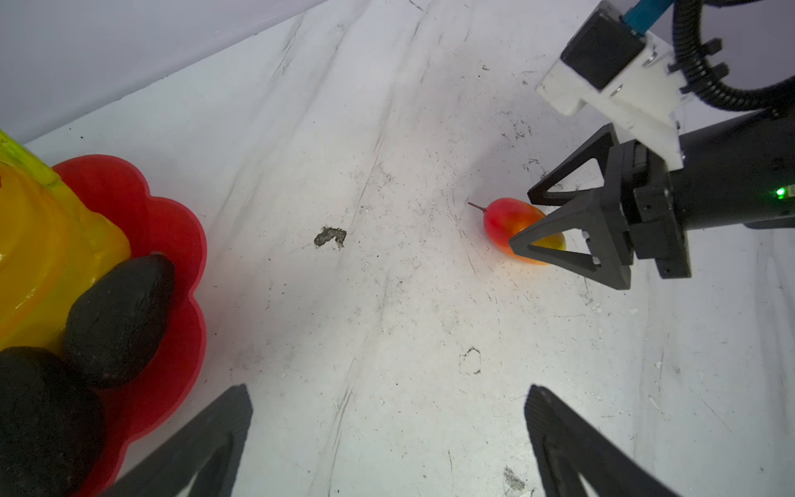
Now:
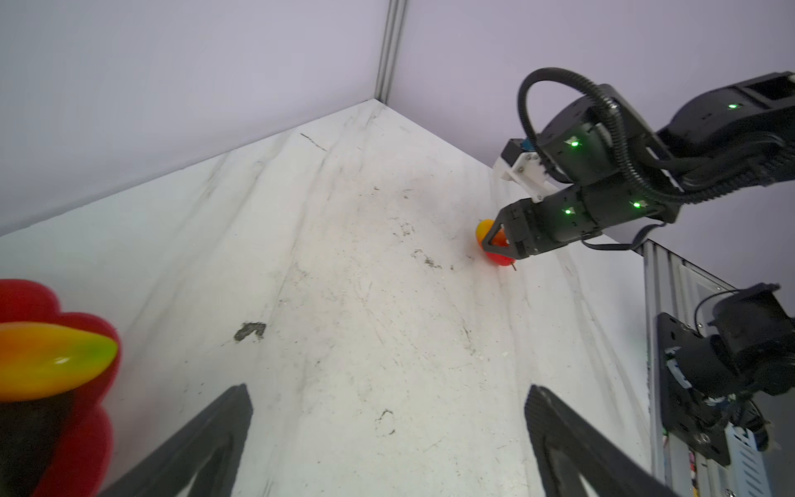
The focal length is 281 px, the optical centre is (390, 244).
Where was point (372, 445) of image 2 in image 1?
[454, 380]
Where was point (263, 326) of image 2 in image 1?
[344, 233]
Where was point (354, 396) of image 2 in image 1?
[438, 326]
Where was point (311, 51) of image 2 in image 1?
out of view
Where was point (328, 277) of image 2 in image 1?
[417, 185]
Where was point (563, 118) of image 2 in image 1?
moved
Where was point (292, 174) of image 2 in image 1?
[379, 44]
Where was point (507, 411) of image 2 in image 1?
[623, 379]
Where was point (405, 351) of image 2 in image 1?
[502, 286]
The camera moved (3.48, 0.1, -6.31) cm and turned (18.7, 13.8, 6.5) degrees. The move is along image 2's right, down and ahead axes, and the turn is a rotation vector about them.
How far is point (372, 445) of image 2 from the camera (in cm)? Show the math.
Match in image 1: (454, 380)
Lens distortion: small, but non-square pixels can throw off triangulation
Estimated depth ≈ 26.7 cm
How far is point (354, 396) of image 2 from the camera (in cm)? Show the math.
Match in image 1: (438, 326)
Lens distortion: small, but non-square pixels can throw off triangulation
Estimated depth ≈ 28.9 cm
